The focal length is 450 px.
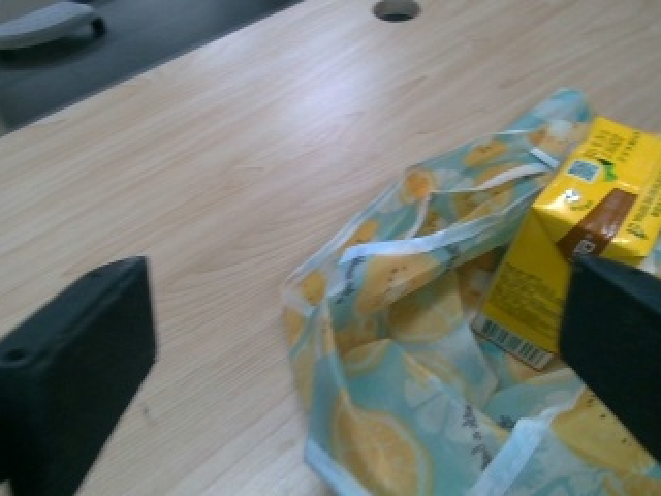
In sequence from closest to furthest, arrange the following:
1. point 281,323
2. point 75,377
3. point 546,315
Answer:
point 75,377
point 546,315
point 281,323

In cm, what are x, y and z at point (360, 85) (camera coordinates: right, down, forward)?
(2.6, -14.2, 39.3)

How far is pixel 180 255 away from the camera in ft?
0.97

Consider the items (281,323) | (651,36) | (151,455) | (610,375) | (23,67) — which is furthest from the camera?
(23,67)

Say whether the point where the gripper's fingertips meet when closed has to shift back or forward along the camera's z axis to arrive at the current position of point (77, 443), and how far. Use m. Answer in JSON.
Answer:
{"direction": "back", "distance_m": 0.050}

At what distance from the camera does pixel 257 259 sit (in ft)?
0.96

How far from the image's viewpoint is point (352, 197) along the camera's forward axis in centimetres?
31.9

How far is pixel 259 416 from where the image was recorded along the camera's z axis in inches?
9.22

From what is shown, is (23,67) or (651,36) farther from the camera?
(23,67)

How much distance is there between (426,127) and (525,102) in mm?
86

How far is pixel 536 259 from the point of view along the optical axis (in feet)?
0.61

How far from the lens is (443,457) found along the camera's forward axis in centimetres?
18.0

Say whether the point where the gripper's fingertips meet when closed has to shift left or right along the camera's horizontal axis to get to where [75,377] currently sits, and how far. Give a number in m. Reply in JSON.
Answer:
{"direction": "left", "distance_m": 0.041}

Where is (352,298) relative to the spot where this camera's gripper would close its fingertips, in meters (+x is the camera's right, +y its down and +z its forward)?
(0.006, 0.016, 0.099)

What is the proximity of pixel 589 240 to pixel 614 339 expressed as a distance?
94 millimetres

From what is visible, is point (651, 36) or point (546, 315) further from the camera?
point (651, 36)

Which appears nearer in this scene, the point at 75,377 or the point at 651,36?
the point at 75,377

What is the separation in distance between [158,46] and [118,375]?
5.614 feet

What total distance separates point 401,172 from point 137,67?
142.6 cm

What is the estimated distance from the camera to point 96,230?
31.3cm

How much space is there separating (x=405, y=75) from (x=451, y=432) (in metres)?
0.31

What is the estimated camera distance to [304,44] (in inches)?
17.21

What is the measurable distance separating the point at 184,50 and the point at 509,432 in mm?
1613

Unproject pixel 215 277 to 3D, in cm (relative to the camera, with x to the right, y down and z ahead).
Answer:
(-7.4, 1.9, 28.5)

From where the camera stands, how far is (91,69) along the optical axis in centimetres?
146.1

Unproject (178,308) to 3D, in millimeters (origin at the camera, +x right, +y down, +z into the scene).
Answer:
(-94, 38, 274)

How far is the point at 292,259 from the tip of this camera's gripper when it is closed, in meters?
0.18
